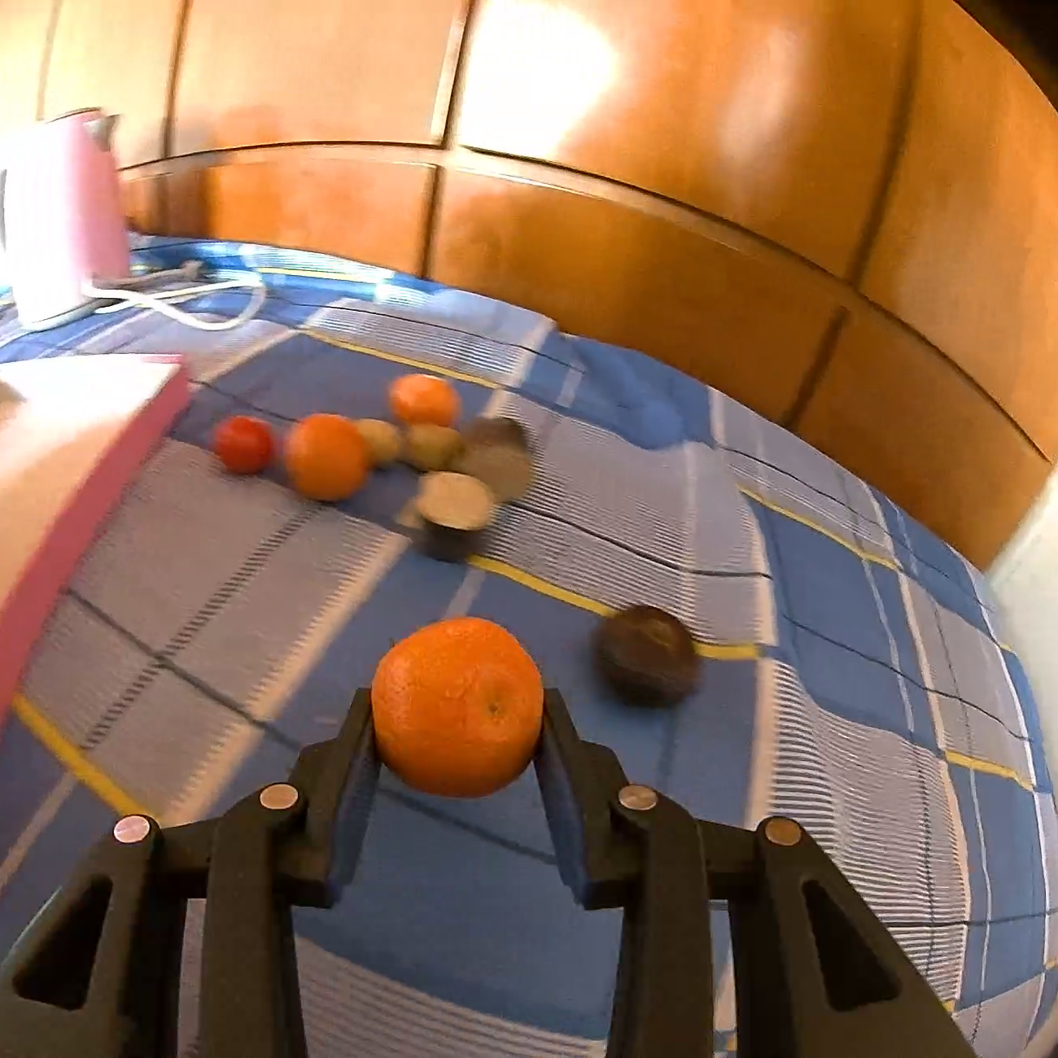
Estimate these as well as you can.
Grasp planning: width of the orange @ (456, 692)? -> 36 mm
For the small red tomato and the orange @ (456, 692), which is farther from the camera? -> The small red tomato
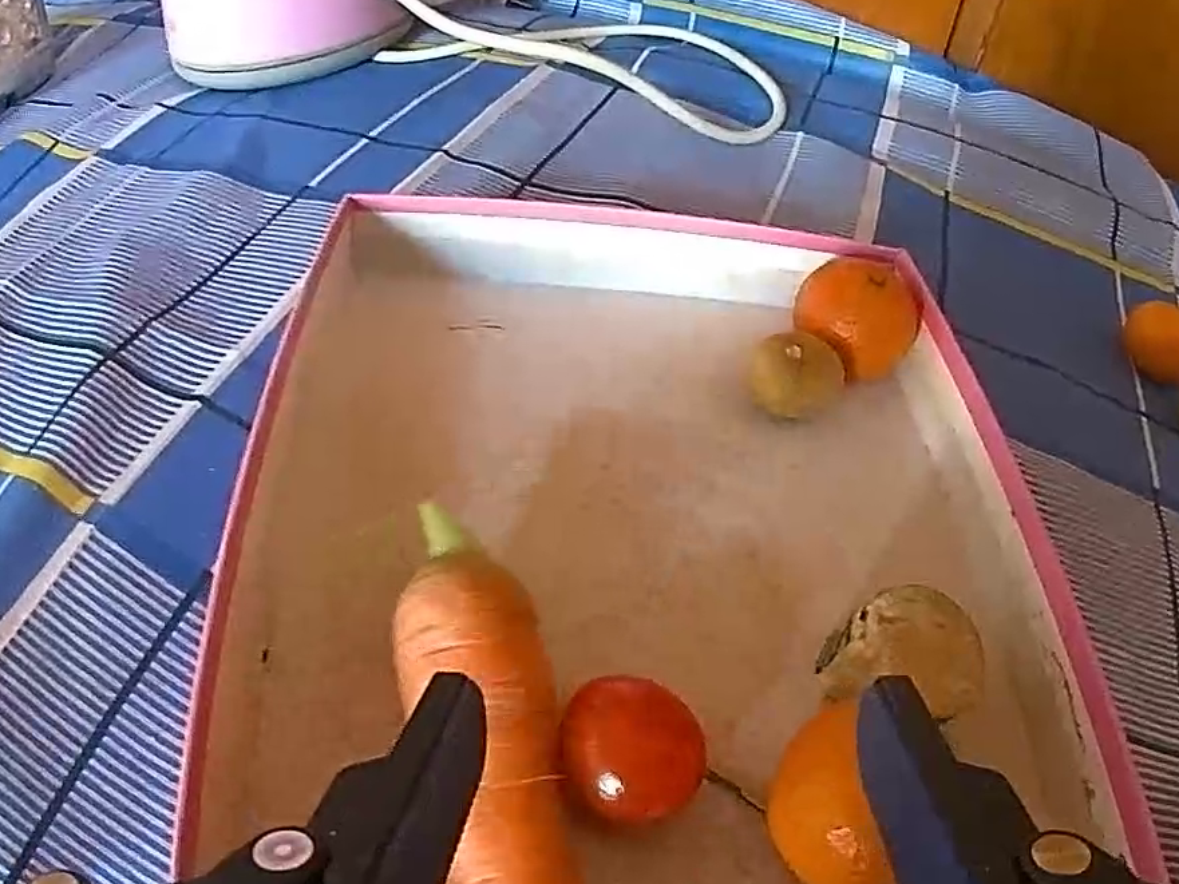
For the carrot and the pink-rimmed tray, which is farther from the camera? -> The pink-rimmed tray
